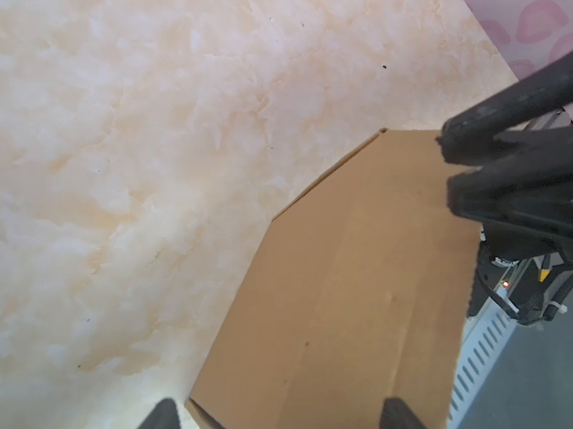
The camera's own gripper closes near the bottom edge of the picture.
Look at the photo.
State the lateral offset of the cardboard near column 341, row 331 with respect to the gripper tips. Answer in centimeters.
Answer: 2.1 to the right
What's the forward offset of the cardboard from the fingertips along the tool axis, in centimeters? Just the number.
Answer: 3.0
